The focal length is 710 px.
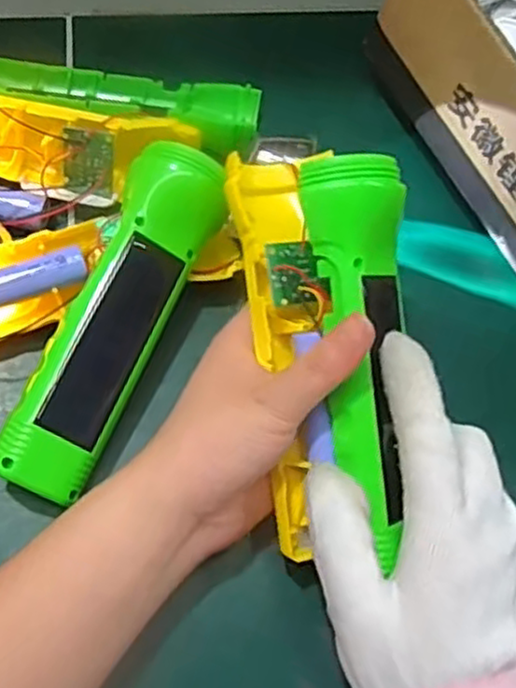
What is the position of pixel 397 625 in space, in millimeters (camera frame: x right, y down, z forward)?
(45, 93, 254)

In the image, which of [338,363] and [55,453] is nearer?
[338,363]

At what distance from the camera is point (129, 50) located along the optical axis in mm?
410

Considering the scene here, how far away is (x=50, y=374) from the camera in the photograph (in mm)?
291

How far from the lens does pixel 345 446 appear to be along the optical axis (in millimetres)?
277

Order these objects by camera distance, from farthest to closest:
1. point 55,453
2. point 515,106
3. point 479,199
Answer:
1. point 479,199
2. point 515,106
3. point 55,453

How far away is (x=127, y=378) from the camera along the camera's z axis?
306 millimetres

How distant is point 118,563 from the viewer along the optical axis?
25.9cm

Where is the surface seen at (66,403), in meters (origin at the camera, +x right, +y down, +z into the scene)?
(-0.080, 0.025, 0.291)

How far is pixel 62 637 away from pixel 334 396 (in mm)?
130

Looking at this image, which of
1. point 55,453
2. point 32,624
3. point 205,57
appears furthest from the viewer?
point 205,57

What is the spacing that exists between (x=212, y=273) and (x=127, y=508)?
0.12 m

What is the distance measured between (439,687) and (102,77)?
0.32 meters

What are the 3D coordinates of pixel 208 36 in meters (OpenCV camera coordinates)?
(-0.031, -0.190, 0.428)

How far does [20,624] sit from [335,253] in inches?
6.89

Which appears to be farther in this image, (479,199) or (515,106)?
(479,199)

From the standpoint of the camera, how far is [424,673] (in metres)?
0.25

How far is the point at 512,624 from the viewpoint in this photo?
0.26 meters

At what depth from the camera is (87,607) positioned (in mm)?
254

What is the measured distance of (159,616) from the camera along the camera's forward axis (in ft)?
0.99

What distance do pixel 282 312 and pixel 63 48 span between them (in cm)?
21.9

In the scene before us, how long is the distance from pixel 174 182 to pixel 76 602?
0.591 feet

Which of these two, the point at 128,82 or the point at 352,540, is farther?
the point at 128,82
